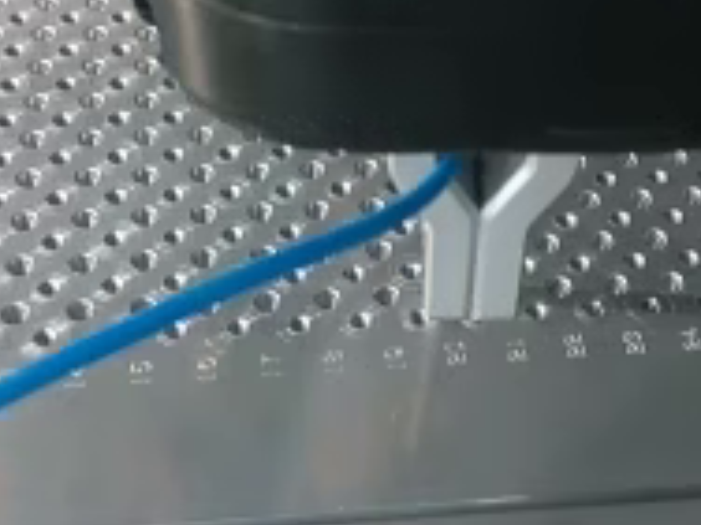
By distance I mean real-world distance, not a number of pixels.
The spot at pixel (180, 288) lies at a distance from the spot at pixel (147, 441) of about 5.9cm.
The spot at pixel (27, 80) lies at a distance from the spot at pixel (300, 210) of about 12.3cm.
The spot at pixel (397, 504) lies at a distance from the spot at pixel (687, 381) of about 10.6cm.
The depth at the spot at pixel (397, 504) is 33.0cm.
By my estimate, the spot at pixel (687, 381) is 36.3cm from the camera.
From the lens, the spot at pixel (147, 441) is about 33.9cm away.
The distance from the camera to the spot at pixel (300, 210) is 40.2cm.
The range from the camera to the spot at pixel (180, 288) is 37.7cm.
